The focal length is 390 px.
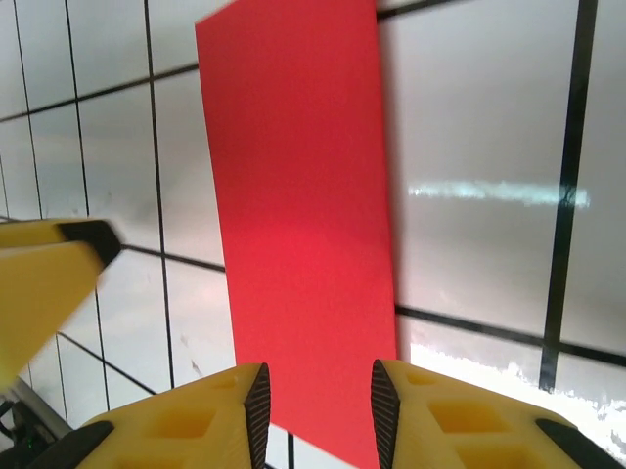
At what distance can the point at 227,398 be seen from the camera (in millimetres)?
72

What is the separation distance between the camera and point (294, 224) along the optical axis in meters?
0.163

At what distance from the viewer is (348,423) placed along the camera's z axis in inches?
6.28

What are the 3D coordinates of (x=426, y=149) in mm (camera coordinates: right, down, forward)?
(37, -29, 124)

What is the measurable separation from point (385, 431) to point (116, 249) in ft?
0.454

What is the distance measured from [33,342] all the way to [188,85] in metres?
0.140

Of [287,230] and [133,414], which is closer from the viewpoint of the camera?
[133,414]

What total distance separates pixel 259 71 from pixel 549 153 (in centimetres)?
11.5

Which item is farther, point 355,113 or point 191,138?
point 191,138

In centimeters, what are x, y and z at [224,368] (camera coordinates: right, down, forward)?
(-4.8, 7.1, 20.9)

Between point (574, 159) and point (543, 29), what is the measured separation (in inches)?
1.39

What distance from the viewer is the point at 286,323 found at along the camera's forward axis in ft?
0.571

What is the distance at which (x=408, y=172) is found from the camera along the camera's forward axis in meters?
0.129

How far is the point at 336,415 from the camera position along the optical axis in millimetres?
163

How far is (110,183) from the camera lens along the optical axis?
25.9 centimetres

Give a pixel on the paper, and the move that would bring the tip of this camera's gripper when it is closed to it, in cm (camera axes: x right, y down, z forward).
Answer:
(302, 224), offset (-0.6, -4.0, 6.7)

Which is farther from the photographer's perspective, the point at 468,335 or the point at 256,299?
the point at 256,299

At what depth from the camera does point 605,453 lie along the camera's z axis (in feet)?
0.179
